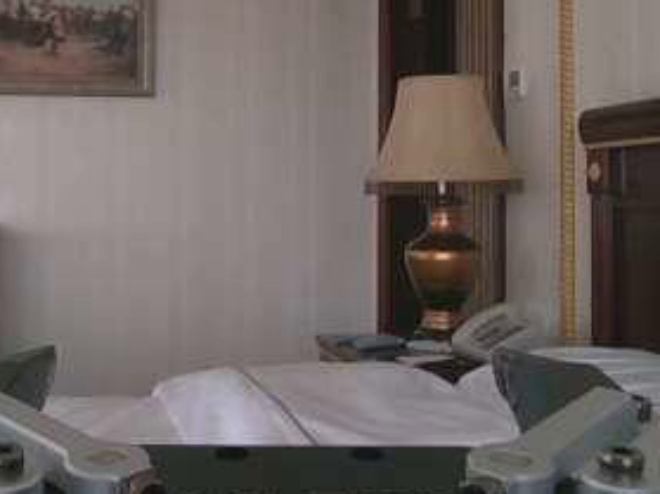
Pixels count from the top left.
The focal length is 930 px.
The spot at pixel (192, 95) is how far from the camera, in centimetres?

It's 363.4 centimetres away.

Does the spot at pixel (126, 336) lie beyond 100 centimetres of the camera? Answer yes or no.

Yes.

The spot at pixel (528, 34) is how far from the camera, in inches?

I'd estimate 99.9 inches.

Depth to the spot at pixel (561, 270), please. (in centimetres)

238.3 centimetres from the camera.

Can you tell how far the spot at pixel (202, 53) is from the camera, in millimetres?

Approximately 3635 millimetres.

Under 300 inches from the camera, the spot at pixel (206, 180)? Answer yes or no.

Yes.

